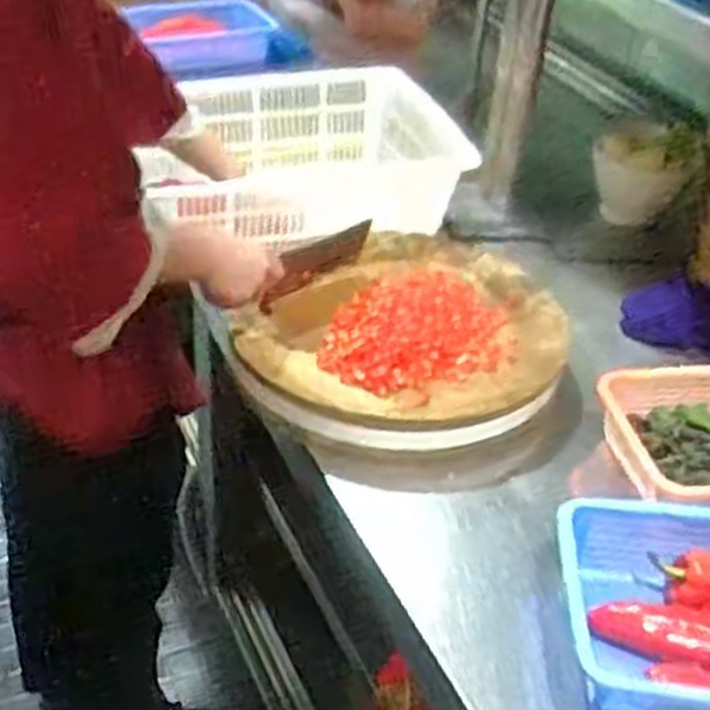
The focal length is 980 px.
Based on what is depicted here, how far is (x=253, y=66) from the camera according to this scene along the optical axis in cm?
209.4

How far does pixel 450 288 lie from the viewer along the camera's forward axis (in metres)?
1.255

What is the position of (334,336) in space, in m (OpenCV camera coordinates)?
(-0.027, -0.020, 1.193)

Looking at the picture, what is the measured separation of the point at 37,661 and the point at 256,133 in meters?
0.960

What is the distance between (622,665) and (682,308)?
0.614 metres

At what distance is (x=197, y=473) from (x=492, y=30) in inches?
37.05

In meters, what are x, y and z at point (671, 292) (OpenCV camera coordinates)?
(0.411, -0.076, 1.359)

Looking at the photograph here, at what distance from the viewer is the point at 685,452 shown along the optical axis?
1.113 meters

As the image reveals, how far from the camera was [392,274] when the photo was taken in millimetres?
1382

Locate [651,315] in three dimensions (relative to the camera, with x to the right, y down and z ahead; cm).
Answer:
(39.0, -4.7, 137.0)

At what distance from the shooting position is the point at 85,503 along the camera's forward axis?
160.4 cm

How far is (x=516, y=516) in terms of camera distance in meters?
1.062

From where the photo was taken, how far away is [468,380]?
3.769 feet

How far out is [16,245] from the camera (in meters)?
1.061

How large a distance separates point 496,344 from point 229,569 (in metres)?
0.794

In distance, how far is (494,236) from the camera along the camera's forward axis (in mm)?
1606
